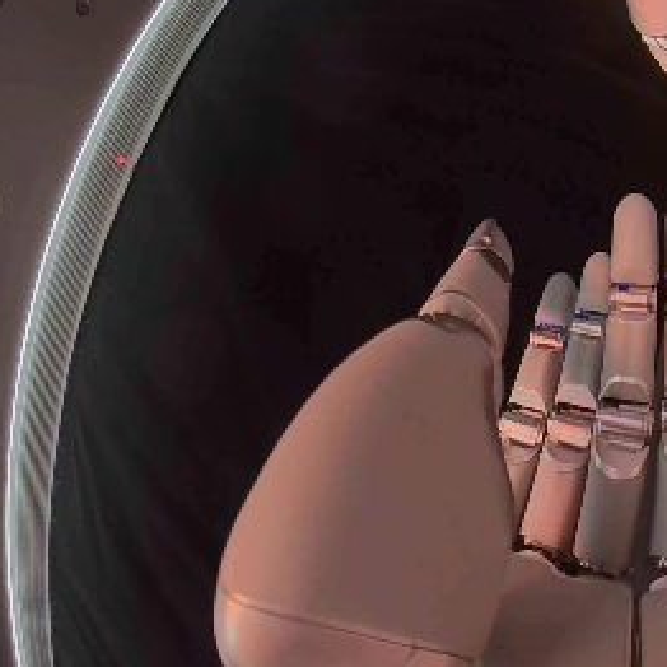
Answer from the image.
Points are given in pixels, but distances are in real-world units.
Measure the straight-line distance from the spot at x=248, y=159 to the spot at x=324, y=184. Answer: around 10.7 inches
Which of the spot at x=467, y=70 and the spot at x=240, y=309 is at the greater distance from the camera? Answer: the spot at x=240, y=309
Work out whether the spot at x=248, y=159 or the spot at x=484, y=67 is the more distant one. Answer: the spot at x=248, y=159
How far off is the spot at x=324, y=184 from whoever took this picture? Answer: around 29.8 inches
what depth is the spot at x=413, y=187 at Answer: around 25.7 inches
